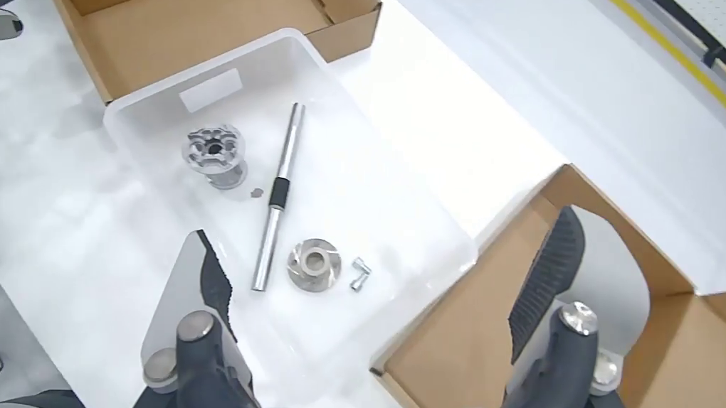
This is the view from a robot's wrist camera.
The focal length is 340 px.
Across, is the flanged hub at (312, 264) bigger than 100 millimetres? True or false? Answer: false
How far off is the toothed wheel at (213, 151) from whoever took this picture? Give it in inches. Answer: 13.0 inches
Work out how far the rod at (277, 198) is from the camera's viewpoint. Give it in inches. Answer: 13.9 inches
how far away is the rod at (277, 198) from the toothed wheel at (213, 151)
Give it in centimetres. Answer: 7.7 centimetres
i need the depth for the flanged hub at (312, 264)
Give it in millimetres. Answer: 349 millimetres
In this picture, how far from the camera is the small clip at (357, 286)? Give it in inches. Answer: 13.9 inches
